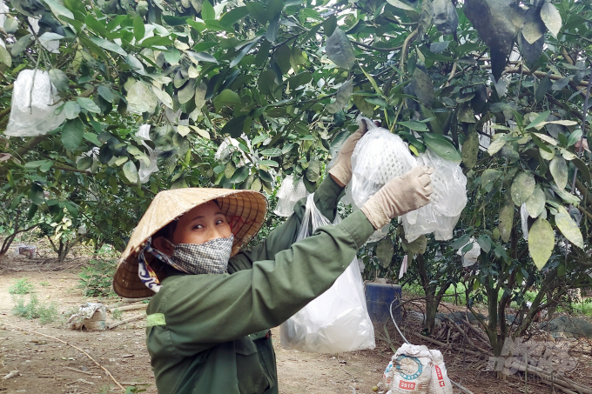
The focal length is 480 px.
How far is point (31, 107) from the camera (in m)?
1.39
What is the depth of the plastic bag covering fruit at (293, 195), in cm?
220.5
